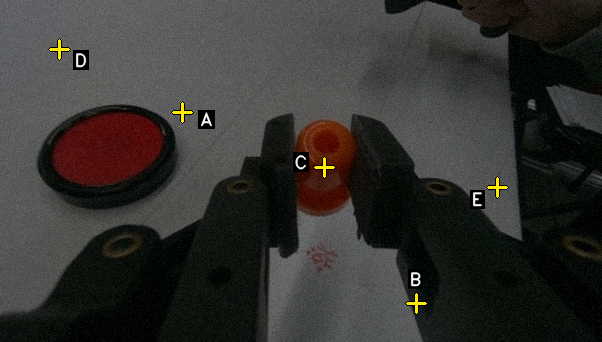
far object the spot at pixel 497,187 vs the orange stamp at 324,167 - the spot at pixel 497,187
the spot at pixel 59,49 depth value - 9.3 in
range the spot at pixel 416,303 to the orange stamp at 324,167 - 1.7 in
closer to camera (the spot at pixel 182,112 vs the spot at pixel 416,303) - the spot at pixel 416,303
